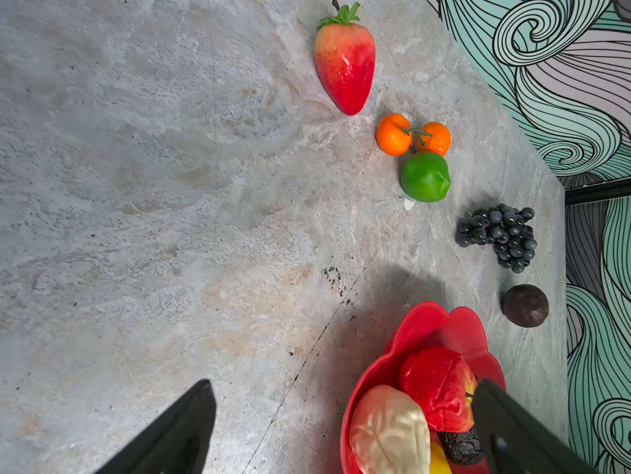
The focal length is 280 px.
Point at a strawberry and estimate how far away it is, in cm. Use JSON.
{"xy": [345, 43], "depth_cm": 24.9}
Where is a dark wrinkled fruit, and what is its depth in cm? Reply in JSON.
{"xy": [526, 305], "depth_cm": 41.8}
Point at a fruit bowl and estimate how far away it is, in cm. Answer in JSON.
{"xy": [428, 326], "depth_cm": 28.9}
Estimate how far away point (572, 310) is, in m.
0.69
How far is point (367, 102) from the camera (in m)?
0.32
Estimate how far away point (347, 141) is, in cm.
29.7
